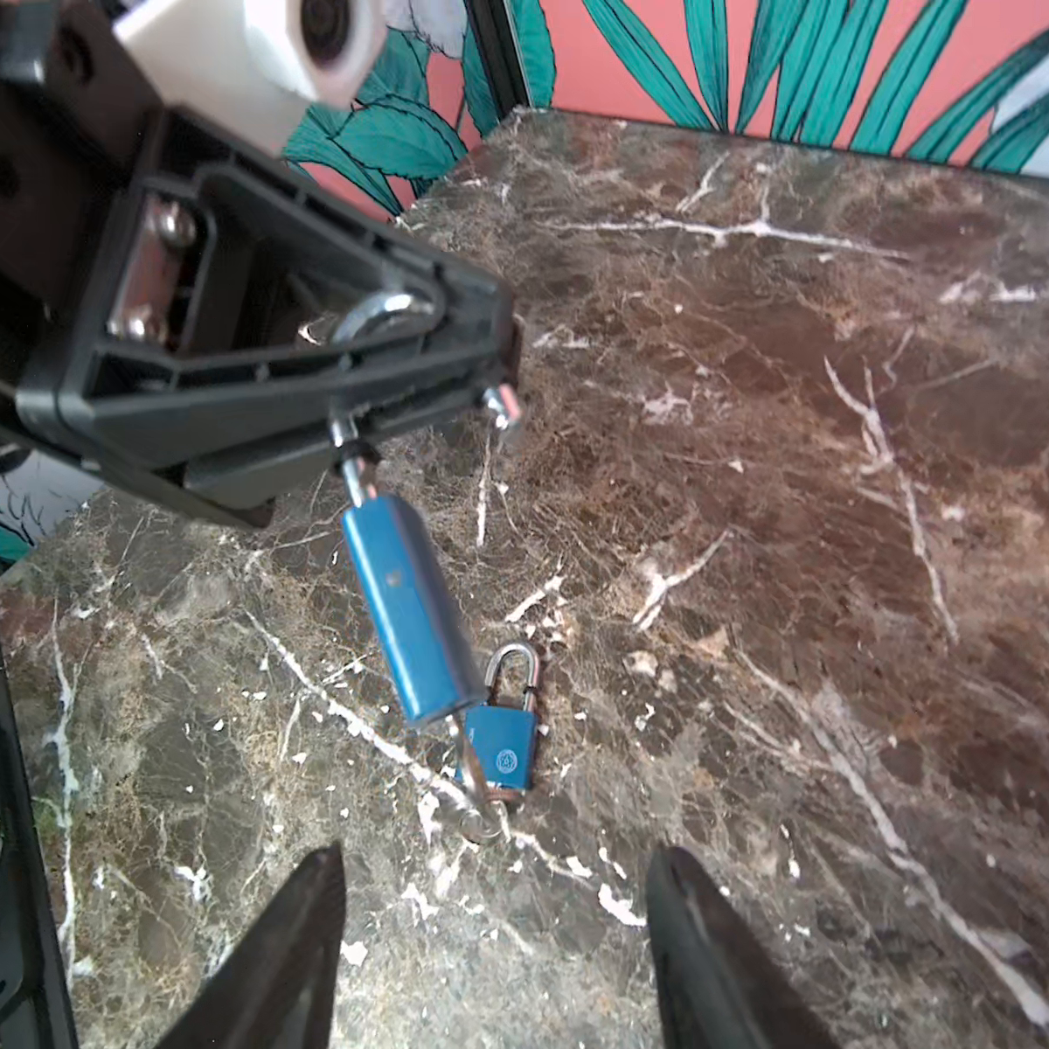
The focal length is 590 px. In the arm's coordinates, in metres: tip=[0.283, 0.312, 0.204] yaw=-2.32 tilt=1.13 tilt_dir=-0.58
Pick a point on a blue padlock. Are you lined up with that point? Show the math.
Blue padlock: pixel (402, 626)
Spot straight below the gripper: (641, 954)
Offset right in the picture ≈ -0.009 m
Offset up in the picture ≈ 0.036 m
Picture right, in the arm's axes = (cos(yaw), sin(yaw)) = (cos(-2.32), sin(-2.32)) = (-0.681, -0.732)
Picture up, in the arm's axes = (-sin(yaw), cos(yaw)) = (0.732, -0.681)
Move = offset right * picture right + offset up * picture up = -0.009 * (-0.681, -0.732) + 0.036 * (0.732, -0.681) = (0.032, -0.018) m
Target = tip + move = (0.283, 0.312) + (0.032, -0.018) = (0.315, 0.294) m
Length of the move = sqrt(0.032^2 + (-0.018)^2) = 0.037 m
Lined up (within 0.02 m)? 0.037 >= 0.02, so no
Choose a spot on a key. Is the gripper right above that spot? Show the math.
Key: pixel (472, 781)
Spot straight below the gripper: (641, 954)
Offset right in the picture ≈ -0.067 m
Offset up in the picture ≈ 0.066 m
Picture right, in the arm's axes = (cos(yaw), sin(yaw)) = (cos(-2.32), sin(-2.32)) = (-0.681, -0.732)
Picture up, in the arm's axes = (-sin(yaw), cos(yaw)) = (0.732, -0.681)
Move = offset right * picture right + offset up * picture up = -0.067 * (-0.681, -0.732) + 0.066 * (0.732, -0.681) = (0.094, 0.004) m
Target = tip + move = (0.283, 0.312) + (0.094, 0.004) = (0.377, 0.316) m
Length of the move = sqrt(0.094^2 + 0.004^2) = 0.094 m
Lined up (within 0.02 m)? 0.094 >= 0.02, so no
